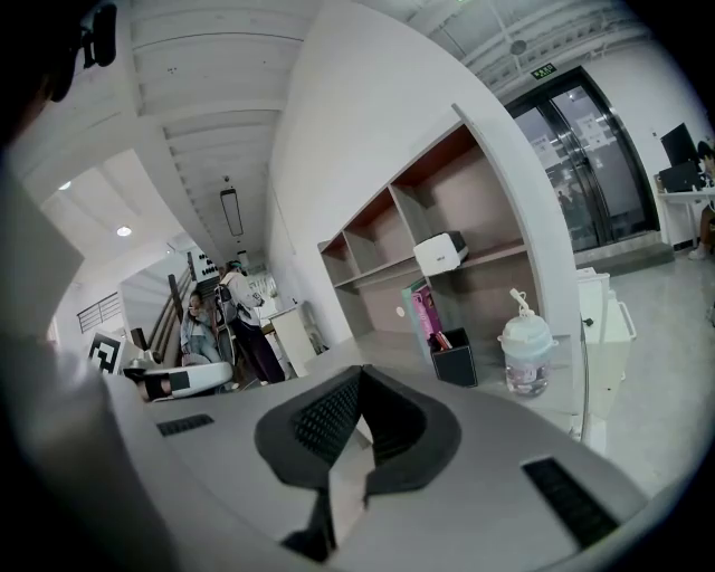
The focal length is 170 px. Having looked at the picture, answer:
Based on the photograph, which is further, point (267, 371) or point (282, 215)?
point (282, 215)

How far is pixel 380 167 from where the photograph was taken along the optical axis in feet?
1.888

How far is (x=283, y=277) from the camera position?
294.7cm

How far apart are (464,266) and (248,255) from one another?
5012mm

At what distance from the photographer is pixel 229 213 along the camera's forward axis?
1877mm

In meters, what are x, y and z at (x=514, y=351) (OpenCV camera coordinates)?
(0.257, 0.113, 0.219)

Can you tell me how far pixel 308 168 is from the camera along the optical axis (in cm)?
99.8

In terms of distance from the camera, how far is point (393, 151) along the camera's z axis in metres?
0.506

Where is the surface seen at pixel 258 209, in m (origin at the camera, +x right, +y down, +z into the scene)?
(-1.872, -1.364, 2.626)

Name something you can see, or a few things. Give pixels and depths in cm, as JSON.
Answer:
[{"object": "tissue pack", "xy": [441, 253], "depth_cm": 32.1}]

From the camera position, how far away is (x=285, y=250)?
216.8 centimetres

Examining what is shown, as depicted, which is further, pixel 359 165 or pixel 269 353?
pixel 269 353

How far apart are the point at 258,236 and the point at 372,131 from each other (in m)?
3.914

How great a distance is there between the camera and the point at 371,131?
0.533 metres

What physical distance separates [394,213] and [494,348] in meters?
0.558

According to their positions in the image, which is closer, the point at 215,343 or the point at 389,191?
the point at 389,191

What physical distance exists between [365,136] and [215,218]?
3.057m

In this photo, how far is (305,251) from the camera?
60.71 inches
